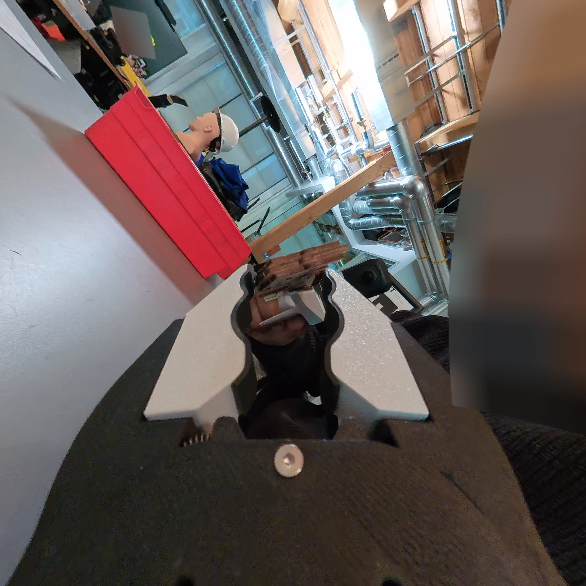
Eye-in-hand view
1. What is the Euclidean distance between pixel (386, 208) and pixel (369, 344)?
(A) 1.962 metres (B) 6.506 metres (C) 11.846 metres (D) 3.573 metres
D
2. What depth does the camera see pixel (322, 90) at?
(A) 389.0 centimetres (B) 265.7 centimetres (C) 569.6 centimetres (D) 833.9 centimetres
A
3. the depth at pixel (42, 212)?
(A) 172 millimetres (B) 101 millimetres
A
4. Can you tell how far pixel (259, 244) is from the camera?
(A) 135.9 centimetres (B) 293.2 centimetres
B
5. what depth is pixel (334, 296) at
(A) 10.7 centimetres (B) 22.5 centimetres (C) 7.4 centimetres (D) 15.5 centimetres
A
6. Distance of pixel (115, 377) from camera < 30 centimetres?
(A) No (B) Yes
B
